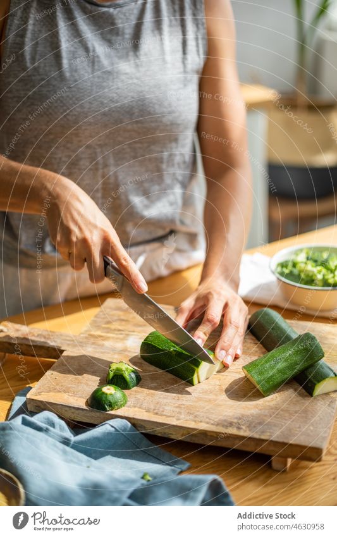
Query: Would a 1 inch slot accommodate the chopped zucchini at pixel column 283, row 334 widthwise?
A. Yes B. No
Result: B
